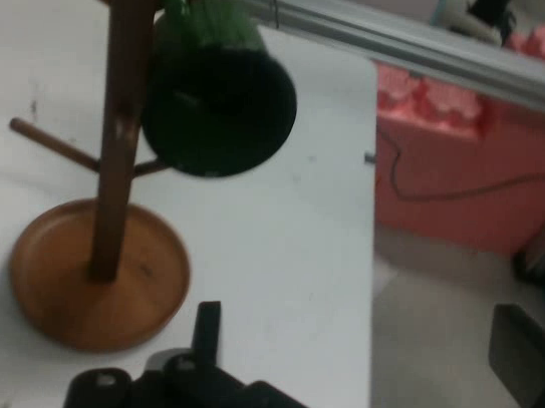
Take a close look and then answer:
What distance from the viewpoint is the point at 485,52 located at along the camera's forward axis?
1.070m

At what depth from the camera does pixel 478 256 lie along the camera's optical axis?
1489 mm

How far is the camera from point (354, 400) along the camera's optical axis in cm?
51.5

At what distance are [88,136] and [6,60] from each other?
0.144 metres

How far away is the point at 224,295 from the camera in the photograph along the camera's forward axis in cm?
55.1

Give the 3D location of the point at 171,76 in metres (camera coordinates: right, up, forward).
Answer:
(-0.056, 0.071, 0.337)

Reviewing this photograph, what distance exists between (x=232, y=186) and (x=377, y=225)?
0.879 m

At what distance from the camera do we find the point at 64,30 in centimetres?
73.6

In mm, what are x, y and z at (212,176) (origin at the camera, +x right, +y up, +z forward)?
(-38, 17, 378)

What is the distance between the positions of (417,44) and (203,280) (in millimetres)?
663

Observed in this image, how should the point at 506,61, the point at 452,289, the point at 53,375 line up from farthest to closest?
the point at 452,289
the point at 506,61
the point at 53,375

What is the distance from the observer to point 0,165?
1.909ft

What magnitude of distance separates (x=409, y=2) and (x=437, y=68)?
0.702 ft

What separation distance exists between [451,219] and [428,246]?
95 millimetres

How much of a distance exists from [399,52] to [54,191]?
67.7 cm

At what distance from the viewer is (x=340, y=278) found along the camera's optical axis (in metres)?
0.597

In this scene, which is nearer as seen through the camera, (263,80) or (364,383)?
(263,80)

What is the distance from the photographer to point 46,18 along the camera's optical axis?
29.23 inches

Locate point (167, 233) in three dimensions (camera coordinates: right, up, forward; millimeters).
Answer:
(-99, -27, 568)

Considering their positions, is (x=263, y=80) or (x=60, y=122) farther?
(x=60, y=122)

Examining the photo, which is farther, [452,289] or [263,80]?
[452,289]

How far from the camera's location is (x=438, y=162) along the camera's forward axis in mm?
1285

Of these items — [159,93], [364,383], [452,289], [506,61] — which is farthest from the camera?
[452,289]
